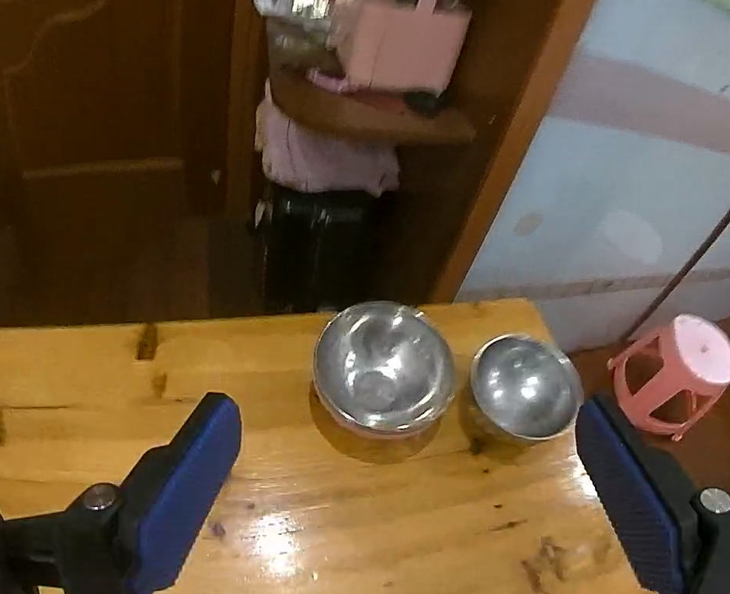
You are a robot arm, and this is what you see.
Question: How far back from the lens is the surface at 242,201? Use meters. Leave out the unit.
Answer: 1.433

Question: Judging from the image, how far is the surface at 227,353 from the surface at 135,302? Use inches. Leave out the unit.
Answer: 36.2

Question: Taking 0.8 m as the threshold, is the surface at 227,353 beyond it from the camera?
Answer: No.

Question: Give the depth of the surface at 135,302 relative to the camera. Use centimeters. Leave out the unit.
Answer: 121.7

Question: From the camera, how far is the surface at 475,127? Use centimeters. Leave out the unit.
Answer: 69.0

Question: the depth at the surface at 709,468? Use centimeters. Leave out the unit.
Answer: 118.5

